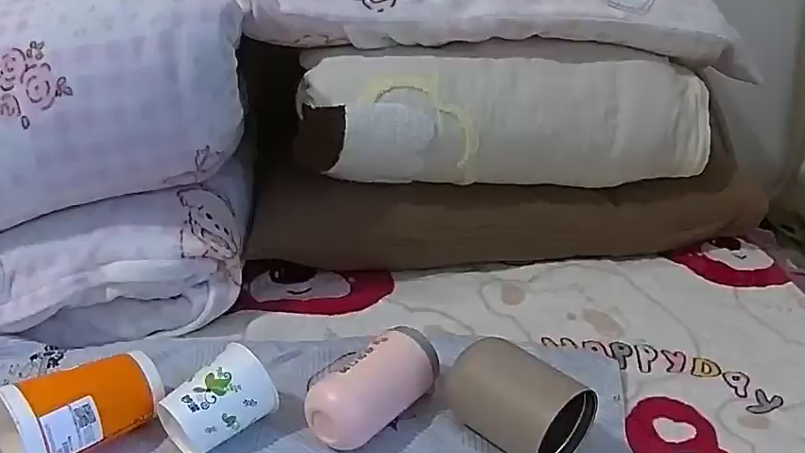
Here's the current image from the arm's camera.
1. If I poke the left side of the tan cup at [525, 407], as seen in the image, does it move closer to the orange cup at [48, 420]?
no
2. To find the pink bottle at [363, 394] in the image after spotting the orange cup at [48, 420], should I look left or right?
right
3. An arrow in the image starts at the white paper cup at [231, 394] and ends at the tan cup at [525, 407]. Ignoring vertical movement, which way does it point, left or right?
right
